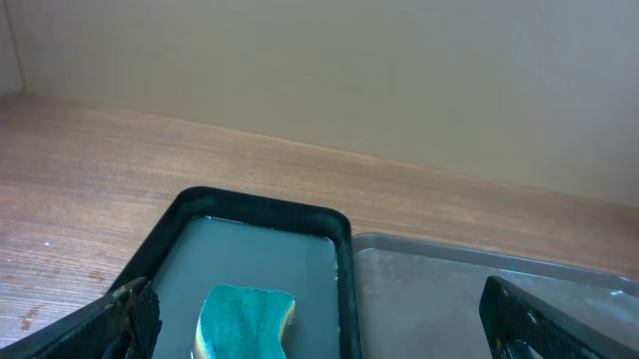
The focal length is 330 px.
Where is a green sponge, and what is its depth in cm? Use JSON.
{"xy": [247, 313], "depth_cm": 24.3}
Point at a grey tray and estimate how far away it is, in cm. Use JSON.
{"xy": [420, 277], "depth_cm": 35.8}
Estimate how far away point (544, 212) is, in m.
0.562
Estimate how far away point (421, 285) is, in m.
0.348
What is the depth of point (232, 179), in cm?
46.3
